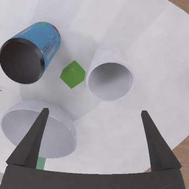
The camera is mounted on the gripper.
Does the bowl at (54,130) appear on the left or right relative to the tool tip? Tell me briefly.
Left, judging by the image.
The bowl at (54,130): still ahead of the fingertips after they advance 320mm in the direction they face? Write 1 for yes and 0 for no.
0
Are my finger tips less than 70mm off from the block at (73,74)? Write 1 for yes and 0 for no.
0
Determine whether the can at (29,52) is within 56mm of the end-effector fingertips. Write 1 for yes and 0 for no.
0
